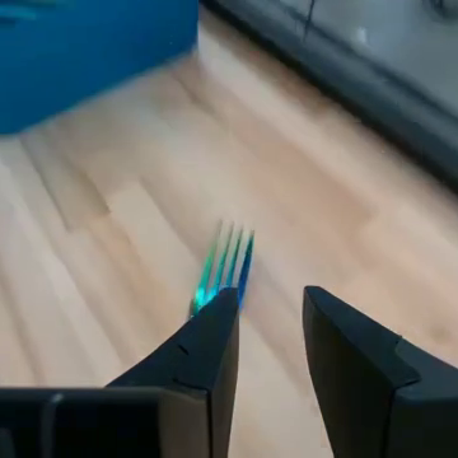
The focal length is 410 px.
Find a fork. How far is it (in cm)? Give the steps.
Location: (232, 237)
Opposite edges: (204, 267), (246, 281)
Size in the image = sqrt((246 - 204)^2 + (281 - 267)^2) = 44 px
Real size ≈ 2.3 cm
Depth = focal length * real size / size in the image = 410 * 2.3 / 44 = 21.4 cm
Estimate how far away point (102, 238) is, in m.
0.226
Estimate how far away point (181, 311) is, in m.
0.200
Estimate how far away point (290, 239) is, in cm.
21.8
